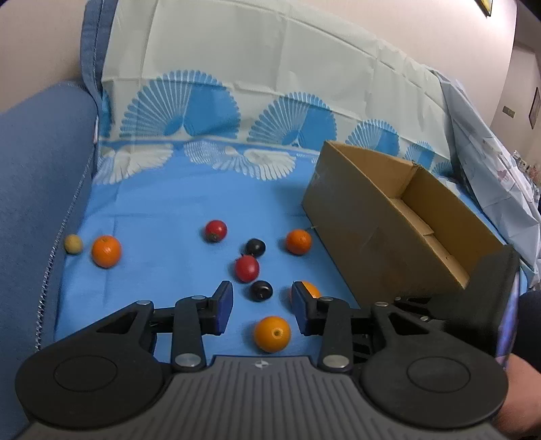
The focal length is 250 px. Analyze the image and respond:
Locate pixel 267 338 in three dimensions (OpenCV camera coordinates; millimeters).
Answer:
(4, 110, 231)

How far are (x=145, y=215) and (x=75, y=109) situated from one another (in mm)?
235

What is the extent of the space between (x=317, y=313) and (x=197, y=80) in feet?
1.783

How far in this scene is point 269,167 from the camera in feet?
1.780

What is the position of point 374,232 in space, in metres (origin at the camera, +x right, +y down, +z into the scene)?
(0.143, 0.008, 0.304)

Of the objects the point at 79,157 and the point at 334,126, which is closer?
the point at 79,157

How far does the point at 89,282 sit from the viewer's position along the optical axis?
0.242 m

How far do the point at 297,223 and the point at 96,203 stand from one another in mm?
346

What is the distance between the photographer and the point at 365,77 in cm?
62.5

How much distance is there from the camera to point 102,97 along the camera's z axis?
0.403m

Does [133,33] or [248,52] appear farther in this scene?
[248,52]

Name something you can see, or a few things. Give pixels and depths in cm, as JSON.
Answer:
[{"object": "pale fruit", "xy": [73, 244], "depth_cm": 26.0}, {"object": "box", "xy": [389, 237], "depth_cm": 27.9}, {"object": "red fruit", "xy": [247, 268], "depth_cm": 30.4}, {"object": "dark plum", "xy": [261, 290], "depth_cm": 28.6}, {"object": "blue cloth", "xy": [152, 220], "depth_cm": 34.8}, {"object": "orange", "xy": [272, 334], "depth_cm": 23.2}]

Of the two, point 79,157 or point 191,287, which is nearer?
point 191,287

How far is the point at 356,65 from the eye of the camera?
595 mm

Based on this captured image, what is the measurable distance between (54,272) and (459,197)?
128.5 cm

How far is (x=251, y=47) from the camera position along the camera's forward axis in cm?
47.9

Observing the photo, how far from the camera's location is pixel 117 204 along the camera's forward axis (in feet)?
1.127

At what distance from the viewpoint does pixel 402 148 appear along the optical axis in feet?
2.650
